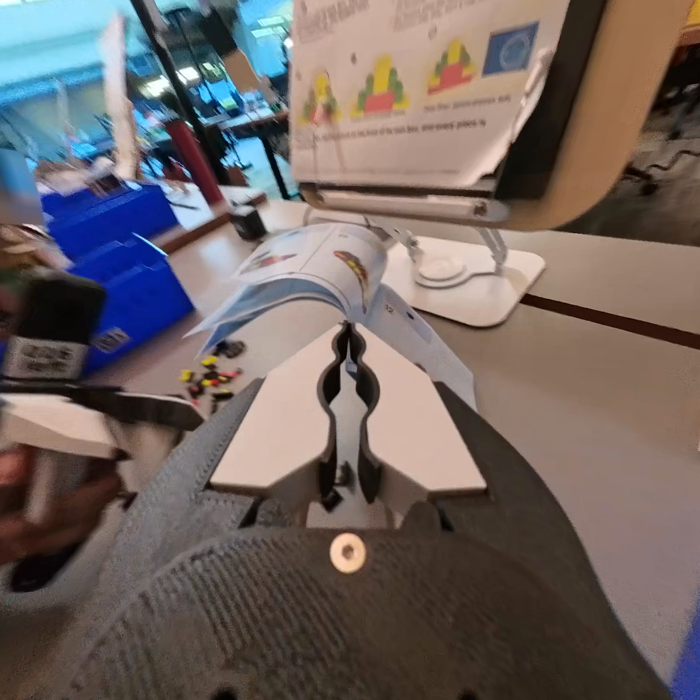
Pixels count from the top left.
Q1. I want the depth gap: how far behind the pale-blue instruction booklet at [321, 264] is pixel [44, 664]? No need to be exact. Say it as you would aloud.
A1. six centimetres

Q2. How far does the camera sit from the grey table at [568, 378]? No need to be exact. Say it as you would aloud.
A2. twenty-seven centimetres

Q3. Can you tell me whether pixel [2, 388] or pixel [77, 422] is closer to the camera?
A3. pixel [77, 422]

